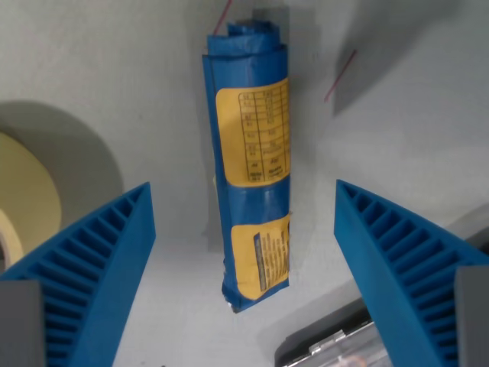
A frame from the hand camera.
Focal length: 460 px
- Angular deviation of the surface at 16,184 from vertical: 1°
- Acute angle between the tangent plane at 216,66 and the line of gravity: 47°
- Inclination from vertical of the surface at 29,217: 2°
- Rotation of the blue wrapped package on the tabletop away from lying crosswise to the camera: 87°
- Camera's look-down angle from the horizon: 65°
